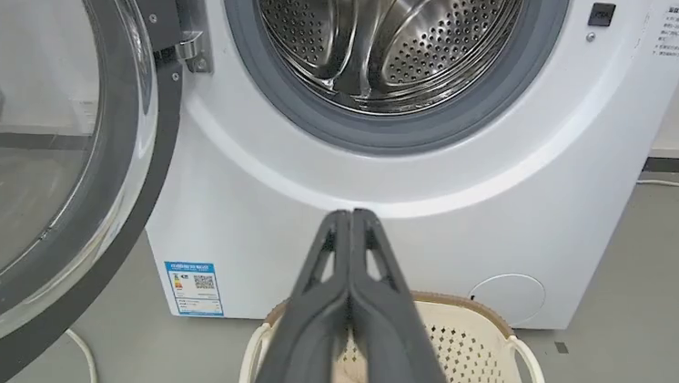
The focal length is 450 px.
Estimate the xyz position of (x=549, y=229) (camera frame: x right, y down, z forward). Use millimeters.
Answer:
(269, 49, 558)

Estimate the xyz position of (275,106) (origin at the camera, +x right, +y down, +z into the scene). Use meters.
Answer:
(-0.073, -0.096, 0.514)

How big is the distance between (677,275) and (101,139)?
3.173ft

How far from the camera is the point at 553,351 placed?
26.49 inches

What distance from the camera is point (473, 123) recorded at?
1.656ft

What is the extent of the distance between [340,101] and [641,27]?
0.33 m

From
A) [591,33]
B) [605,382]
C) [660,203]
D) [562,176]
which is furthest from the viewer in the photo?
[660,203]

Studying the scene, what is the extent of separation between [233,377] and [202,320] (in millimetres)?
123

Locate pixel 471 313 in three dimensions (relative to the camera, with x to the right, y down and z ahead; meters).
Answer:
(0.165, 0.154, 0.551)

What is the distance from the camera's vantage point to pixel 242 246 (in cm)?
60.3

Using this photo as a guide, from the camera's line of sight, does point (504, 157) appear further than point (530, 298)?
No

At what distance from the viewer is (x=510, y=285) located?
615 millimetres

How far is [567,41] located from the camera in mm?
447

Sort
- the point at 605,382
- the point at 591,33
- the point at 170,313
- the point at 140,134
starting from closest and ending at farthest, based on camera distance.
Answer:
the point at 140,134, the point at 591,33, the point at 605,382, the point at 170,313

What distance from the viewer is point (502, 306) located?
642 mm

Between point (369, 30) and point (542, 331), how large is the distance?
58.8 cm

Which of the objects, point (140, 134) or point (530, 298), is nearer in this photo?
point (140, 134)

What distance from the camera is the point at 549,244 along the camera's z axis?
1.876 ft

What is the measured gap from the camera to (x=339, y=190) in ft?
1.84

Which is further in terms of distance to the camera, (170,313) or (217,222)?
(170,313)

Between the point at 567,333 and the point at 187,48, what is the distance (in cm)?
69.1

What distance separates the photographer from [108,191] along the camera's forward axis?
0.34m

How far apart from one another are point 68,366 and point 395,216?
529 millimetres
